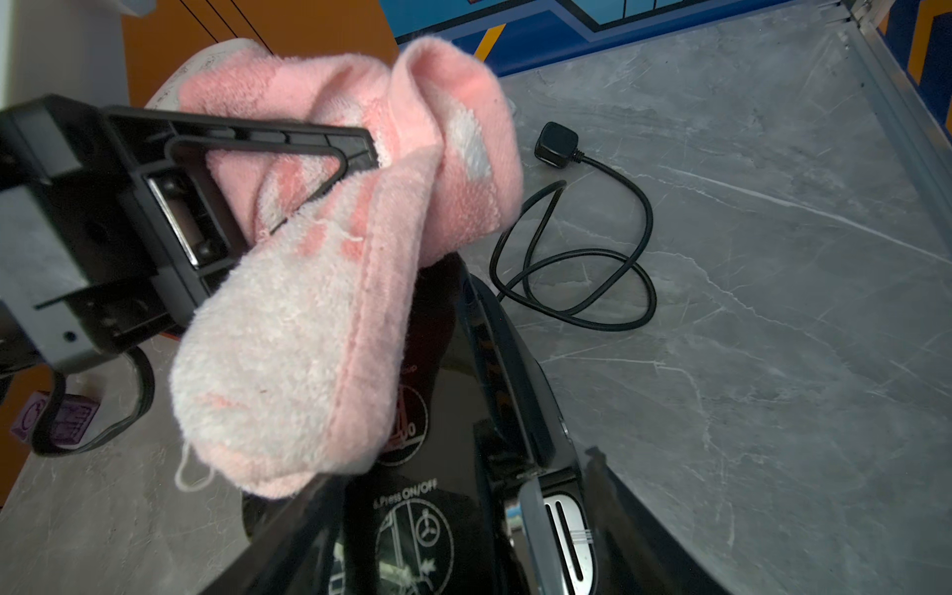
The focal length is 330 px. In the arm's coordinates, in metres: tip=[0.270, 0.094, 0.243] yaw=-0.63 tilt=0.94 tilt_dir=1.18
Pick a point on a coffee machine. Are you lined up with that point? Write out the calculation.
Coffee machine: pixel (454, 354)
Where the gripper would land if lowered vertically: (467, 480)
Error right in the picture: about -0.005 m
Error up in the picture: about 0.034 m
Picture right, in the arm's axes = (cos(yaw), sin(yaw)) = (cos(-0.63), sin(-0.63)) = (0.808, -0.589)
Picture up, in the arm's axes = (-sin(yaw), cos(yaw)) = (0.589, 0.808)
Move = error right * picture right + error up * picture up = -0.005 * (0.808, -0.589) + 0.034 * (0.589, 0.808) = (0.016, 0.030) m
Goal = tip + move = (0.270, 0.094) + (0.016, 0.030) = (0.286, 0.124) m
Length of the move = sqrt(0.016^2 + 0.030^2) = 0.034 m
Lined up (within 0.02 m)? 0.034 >= 0.02, so no
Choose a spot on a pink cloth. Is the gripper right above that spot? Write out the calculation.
Pink cloth: pixel (309, 334)
Where the gripper would land if lowered vertically: (467, 480)
Error right in the picture: about -0.030 m
Error up in the picture: about 0.031 m
Picture right, in the arm's axes = (cos(yaw), sin(yaw)) = (cos(-0.63), sin(-0.63)) = (0.808, -0.589)
Picture up, in the arm's axes = (-sin(yaw), cos(yaw)) = (0.589, 0.808)
Move = error right * picture right + error up * picture up = -0.030 * (0.808, -0.589) + 0.031 * (0.589, 0.808) = (-0.006, 0.043) m
Goal = tip + move = (0.270, 0.094) + (-0.006, 0.043) = (0.264, 0.137) m
Length of the move = sqrt((-0.006)^2 + 0.043^2) = 0.043 m
Lined up (within 0.02 m)? 0.043 >= 0.02, so no
